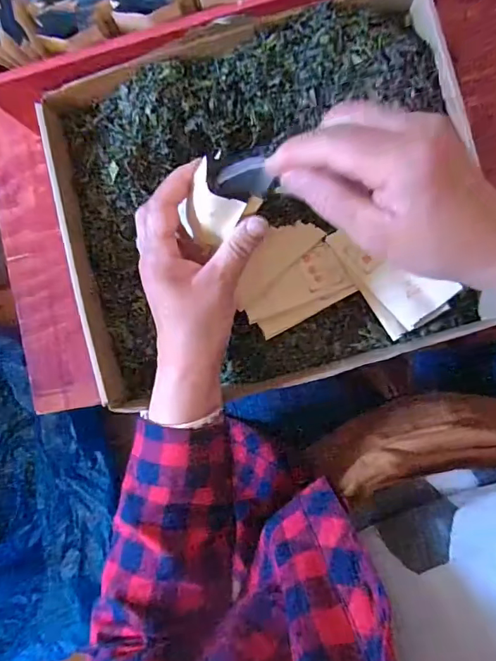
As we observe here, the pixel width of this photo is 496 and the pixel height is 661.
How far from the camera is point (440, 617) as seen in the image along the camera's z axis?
22.0 cm

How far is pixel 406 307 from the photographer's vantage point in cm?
36.9

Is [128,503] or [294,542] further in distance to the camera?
[128,503]

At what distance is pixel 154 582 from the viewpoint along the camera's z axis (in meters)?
0.320

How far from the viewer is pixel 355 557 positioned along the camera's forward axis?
25.1 centimetres

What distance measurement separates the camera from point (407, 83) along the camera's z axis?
0.363 meters

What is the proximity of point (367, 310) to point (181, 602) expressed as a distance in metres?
0.258

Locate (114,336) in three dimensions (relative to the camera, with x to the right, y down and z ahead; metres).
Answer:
(-0.118, 0.005, 0.417)

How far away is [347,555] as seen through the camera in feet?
0.834

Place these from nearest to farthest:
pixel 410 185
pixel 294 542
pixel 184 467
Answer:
pixel 410 185 < pixel 294 542 < pixel 184 467

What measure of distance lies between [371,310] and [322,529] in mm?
185

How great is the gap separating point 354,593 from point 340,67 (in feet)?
1.196

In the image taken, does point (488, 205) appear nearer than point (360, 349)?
Yes

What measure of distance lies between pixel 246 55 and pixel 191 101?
2.26 inches

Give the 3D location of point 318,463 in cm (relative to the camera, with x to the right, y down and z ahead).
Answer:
(6.4, 12.1, 42.8)

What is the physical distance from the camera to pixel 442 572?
23.7 cm

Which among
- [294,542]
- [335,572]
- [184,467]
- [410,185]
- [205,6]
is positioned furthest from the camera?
[205,6]

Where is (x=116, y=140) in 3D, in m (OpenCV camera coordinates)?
(-0.112, -0.162, 0.403)

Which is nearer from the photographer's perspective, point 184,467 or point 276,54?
point 184,467

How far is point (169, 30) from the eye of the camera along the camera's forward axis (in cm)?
36.6

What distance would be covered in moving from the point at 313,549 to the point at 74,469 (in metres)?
0.344

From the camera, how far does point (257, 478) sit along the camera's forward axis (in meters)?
0.483

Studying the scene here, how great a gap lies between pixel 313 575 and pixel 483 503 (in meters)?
0.103
